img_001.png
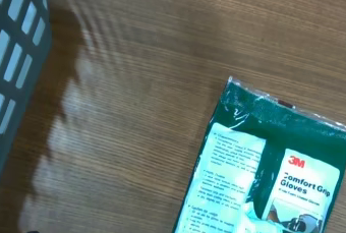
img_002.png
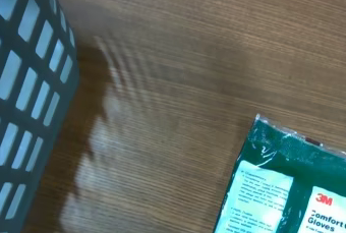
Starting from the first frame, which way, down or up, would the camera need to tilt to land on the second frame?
up
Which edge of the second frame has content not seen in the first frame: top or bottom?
top
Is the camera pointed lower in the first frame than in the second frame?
yes
